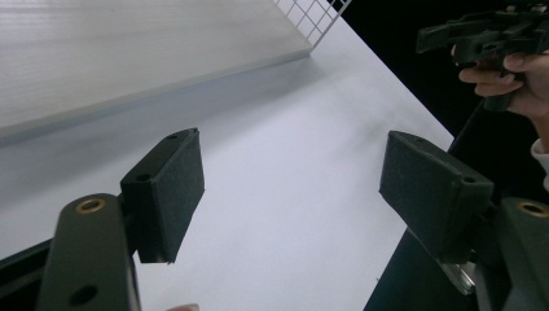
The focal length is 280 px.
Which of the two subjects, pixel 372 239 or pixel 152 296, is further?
pixel 372 239

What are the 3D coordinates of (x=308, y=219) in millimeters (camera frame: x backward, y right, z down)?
(-277, 34, 63)

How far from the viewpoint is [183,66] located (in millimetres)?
278

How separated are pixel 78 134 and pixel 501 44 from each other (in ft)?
1.26

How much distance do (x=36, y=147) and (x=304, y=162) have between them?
9.22 inches

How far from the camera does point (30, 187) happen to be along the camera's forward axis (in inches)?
7.04

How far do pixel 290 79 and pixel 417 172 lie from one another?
31.8 centimetres

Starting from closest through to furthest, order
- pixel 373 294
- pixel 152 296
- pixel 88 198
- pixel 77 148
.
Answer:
1. pixel 88 198
2. pixel 152 296
3. pixel 77 148
4. pixel 373 294

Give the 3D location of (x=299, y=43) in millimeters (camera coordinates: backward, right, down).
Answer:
(-419, 38, -168)

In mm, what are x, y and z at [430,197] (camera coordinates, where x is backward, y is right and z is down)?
(-84, 47, 13)

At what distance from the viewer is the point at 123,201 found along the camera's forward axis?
77mm

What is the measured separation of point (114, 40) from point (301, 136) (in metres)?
0.21

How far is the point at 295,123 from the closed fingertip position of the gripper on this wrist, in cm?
24.0

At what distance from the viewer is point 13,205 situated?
0.559 ft

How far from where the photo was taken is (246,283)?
216 mm

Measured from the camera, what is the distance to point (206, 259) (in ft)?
0.69

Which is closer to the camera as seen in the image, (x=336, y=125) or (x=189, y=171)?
(x=189, y=171)

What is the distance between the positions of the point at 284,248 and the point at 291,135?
0.13 meters

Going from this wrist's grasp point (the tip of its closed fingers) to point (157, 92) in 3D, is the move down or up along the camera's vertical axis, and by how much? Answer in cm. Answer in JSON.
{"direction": "up", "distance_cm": 5.3}

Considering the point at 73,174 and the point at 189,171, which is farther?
the point at 73,174

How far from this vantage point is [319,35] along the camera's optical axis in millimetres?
500

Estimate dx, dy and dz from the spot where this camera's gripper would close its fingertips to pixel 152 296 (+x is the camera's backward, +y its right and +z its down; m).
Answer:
(-0.074, -0.084, 0.096)

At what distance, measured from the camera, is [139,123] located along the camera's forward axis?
24.0cm

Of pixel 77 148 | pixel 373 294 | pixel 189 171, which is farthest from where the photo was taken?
pixel 373 294

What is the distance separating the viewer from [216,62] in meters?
0.30

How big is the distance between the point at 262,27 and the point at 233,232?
28.7cm

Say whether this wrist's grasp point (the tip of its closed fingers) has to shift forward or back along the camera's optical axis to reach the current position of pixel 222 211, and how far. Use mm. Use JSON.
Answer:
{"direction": "forward", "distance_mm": 129}
